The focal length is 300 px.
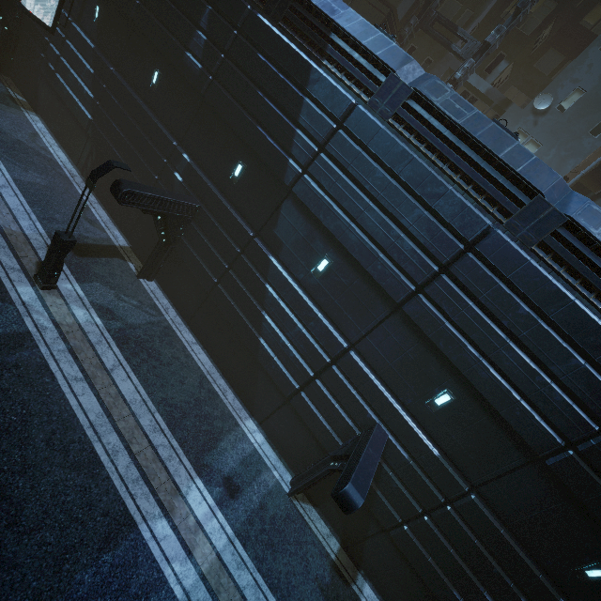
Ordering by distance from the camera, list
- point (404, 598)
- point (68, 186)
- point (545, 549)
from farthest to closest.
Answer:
point (68, 186), point (404, 598), point (545, 549)

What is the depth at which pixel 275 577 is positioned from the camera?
386 inches

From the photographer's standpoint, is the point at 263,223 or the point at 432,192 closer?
the point at 432,192

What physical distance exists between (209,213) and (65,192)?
8.61 meters

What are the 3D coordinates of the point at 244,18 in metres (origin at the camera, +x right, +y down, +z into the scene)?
(-2.16, -10.90, 11.61)

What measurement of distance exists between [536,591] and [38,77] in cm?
3360

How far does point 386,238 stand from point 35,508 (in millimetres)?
12064

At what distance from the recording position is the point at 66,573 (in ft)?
22.8

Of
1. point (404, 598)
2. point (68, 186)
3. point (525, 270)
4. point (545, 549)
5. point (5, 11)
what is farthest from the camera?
point (5, 11)

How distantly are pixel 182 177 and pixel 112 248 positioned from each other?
203 inches

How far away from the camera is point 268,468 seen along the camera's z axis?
40.8 feet

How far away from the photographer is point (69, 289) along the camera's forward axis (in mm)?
11945

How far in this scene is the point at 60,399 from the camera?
921 cm

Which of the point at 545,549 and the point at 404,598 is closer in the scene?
the point at 545,549

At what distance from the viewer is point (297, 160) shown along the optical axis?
11.2m

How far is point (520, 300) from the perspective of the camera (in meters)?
8.65

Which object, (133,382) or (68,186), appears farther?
(68,186)

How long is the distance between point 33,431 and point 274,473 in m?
8.36

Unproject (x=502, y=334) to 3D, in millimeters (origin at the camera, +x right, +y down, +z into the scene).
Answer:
(6003, 1017, 8914)

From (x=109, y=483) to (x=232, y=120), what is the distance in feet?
43.9

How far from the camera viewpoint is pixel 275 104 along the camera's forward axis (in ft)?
37.9

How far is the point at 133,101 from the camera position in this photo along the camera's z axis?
14.7 metres

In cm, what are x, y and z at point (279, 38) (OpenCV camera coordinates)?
(-77, -959, 1098)
